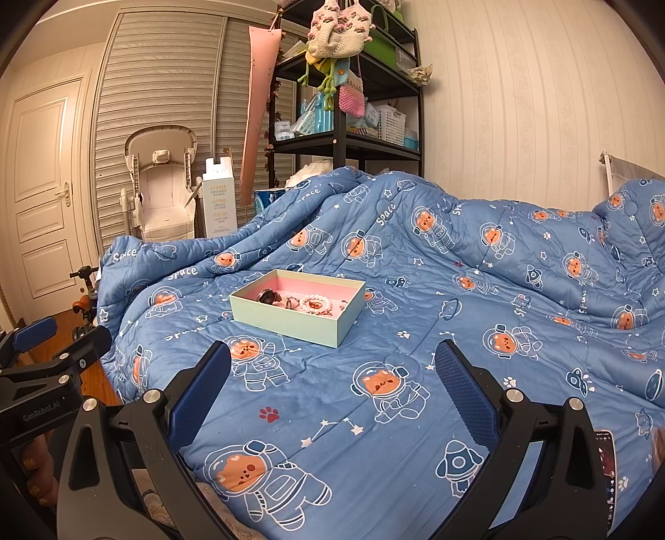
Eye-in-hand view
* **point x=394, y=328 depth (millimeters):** 403
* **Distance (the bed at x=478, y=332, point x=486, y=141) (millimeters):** 1268
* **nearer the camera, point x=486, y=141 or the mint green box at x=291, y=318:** mint green box at x=291, y=318
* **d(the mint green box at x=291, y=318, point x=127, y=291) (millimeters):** 391
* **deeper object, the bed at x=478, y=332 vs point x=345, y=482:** bed at x=478, y=332
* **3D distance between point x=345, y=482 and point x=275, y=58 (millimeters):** 1485
